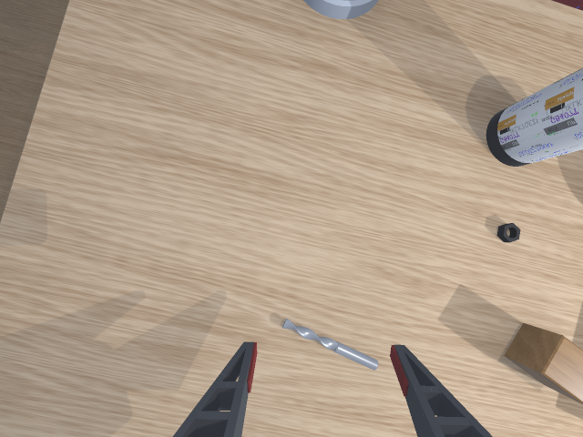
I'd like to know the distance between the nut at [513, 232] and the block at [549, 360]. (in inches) 4.4 inches.
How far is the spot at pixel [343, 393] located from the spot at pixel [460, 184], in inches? 8.7 inches.
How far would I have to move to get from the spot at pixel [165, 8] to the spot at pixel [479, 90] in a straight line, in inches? 11.9 inches.
